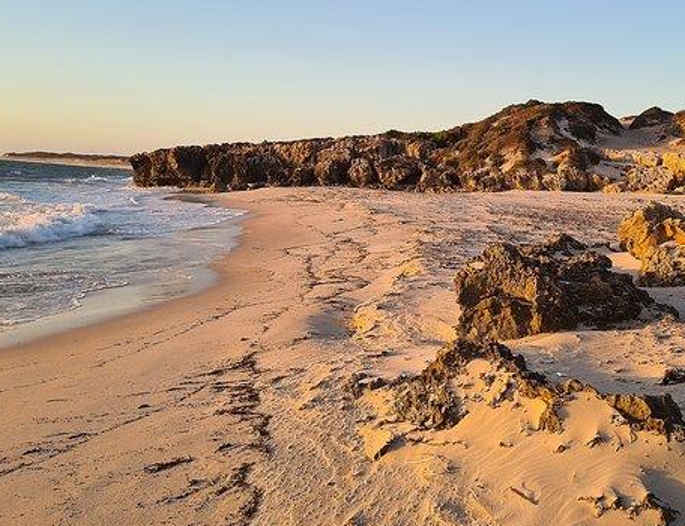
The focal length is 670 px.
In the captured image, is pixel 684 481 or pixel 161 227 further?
pixel 161 227

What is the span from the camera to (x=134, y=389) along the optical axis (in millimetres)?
6524

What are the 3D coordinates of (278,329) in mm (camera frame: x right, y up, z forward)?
(-747, -790, 8294)

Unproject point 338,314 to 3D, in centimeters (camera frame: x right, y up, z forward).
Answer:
(-3, -67, 890)

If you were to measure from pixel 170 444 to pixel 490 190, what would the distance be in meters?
28.0

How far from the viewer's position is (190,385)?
655 cm

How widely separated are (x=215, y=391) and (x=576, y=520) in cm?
364

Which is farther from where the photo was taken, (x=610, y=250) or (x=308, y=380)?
(x=610, y=250)

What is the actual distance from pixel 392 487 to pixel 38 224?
17.1m

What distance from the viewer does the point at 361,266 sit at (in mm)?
12388

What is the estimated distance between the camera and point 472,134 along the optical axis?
46511 mm

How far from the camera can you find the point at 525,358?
5631mm

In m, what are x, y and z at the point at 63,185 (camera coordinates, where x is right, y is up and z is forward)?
(-19.95, 5.72, 50.73)

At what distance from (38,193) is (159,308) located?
33893 mm

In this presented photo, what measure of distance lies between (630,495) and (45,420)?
460cm

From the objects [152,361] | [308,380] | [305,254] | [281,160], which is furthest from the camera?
[281,160]

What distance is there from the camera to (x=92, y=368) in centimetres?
727

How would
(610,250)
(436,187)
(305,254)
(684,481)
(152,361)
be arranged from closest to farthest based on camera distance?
(684,481) < (152,361) < (610,250) < (305,254) < (436,187)

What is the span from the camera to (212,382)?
661 centimetres

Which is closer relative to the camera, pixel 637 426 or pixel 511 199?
pixel 637 426

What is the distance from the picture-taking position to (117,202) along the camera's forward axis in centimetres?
3354

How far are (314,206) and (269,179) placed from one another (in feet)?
67.1

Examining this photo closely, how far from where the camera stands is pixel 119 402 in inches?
245
